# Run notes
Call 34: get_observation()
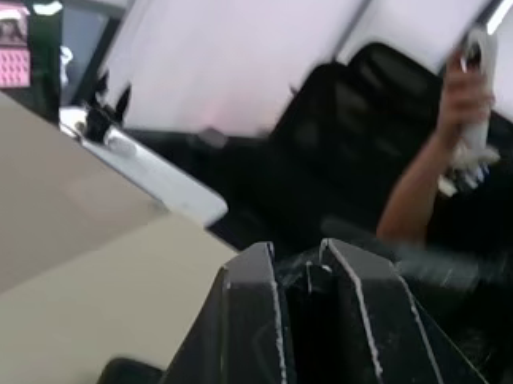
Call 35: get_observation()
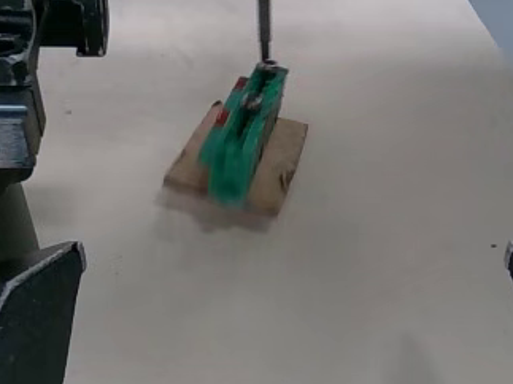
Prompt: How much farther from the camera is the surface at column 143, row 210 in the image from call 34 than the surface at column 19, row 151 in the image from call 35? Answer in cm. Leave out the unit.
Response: 53.6

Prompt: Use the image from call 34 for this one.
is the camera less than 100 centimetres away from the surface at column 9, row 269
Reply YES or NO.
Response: YES

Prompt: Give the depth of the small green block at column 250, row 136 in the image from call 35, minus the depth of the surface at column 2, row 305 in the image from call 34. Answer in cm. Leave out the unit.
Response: -24.6

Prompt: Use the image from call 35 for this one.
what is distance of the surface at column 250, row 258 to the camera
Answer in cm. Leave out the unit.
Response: 14.3

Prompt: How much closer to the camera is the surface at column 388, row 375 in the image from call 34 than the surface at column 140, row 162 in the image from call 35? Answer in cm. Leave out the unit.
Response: 9.6

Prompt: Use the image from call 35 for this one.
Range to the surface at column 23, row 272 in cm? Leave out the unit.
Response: 8.3

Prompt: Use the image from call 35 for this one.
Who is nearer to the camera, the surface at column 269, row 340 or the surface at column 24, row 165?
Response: surface at column 24, row 165

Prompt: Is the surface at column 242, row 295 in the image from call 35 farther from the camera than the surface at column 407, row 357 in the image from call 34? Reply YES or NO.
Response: YES

